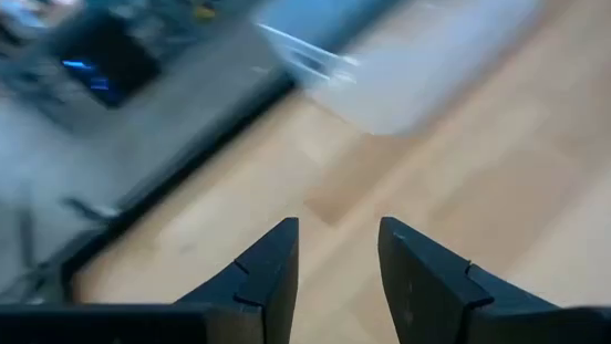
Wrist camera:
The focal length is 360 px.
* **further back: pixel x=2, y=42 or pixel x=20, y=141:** pixel x=20, y=141
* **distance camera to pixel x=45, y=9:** 241.4cm
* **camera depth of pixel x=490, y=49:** 28.3cm
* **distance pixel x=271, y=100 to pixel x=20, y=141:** 347.5cm
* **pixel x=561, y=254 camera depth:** 18.2cm
